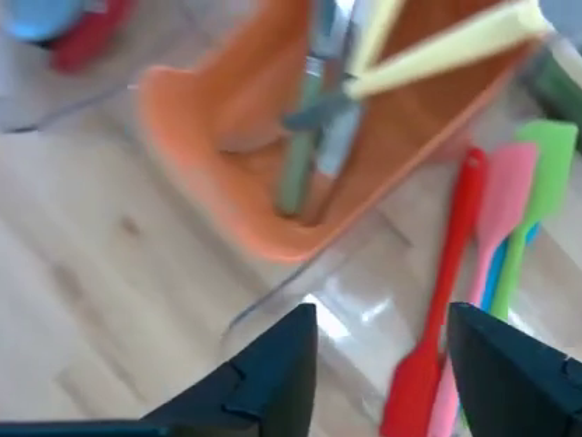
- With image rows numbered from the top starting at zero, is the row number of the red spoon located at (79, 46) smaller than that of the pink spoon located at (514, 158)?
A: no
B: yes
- B
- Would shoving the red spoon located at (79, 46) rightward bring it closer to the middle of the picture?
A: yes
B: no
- A
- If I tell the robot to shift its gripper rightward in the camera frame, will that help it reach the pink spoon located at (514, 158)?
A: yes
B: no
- A
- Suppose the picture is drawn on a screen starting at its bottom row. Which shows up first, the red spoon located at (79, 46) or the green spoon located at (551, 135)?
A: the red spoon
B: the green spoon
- B
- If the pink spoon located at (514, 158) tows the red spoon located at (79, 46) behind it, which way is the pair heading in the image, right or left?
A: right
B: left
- A
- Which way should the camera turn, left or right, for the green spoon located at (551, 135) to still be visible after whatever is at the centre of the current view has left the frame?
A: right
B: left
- A
